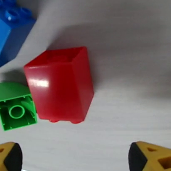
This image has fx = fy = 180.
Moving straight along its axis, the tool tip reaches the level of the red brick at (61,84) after 2.4 cm.
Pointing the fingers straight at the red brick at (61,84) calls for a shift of 1.1 cm left and 3.1 cm up.
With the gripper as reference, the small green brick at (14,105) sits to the left.
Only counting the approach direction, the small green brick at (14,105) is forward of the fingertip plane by 4.2 cm.
